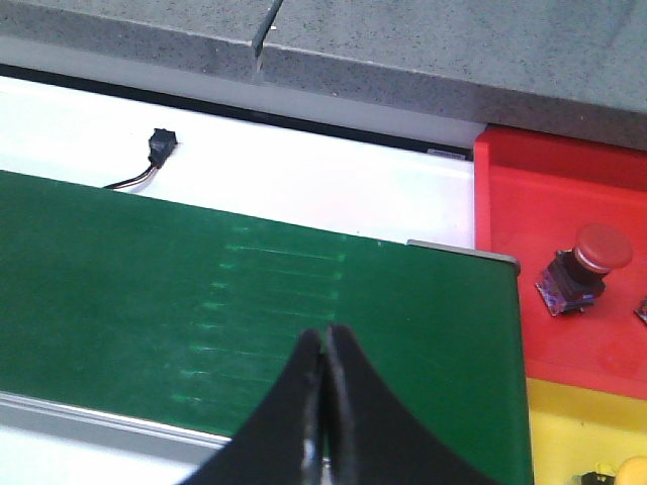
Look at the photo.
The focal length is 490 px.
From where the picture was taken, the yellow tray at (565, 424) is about 34cm away.
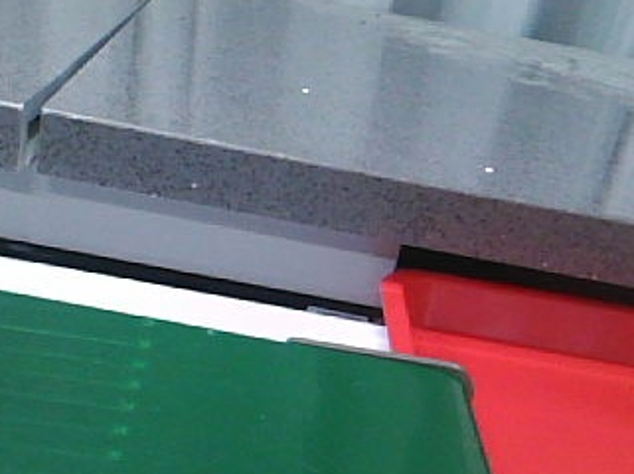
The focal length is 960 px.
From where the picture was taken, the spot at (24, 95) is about 54cm away.
